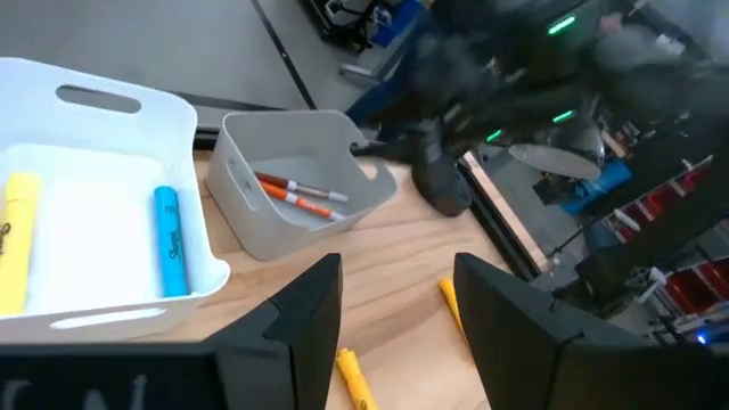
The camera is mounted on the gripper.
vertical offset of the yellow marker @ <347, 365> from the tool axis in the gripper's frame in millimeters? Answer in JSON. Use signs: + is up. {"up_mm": -206}
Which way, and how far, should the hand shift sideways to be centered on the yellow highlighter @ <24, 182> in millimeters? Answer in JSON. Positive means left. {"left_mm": 265}
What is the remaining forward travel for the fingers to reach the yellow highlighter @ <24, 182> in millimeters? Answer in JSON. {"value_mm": 164}
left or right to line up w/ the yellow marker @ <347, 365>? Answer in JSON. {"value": "left"}
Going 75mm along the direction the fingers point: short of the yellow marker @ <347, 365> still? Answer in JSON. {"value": true}
